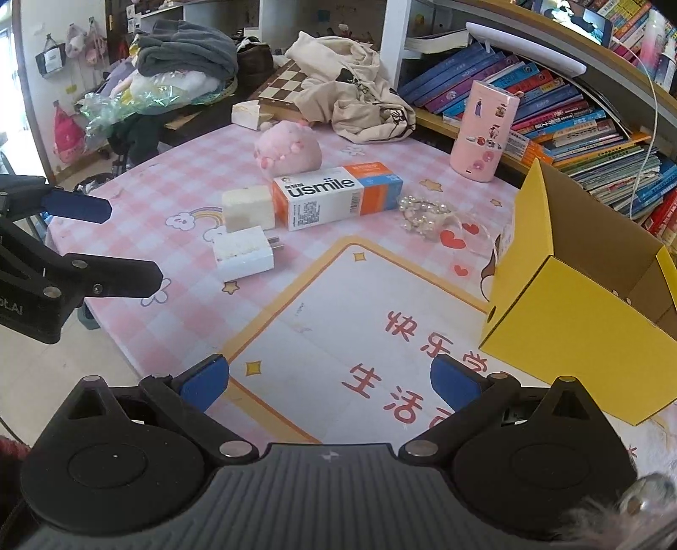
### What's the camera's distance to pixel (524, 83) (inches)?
16.9 in

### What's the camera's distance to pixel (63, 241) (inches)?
11.9 in

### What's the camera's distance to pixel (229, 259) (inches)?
10.5 in

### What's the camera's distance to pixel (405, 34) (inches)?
17.5 in

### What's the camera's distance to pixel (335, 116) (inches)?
20.3 in

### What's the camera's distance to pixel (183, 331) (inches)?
9.6 in

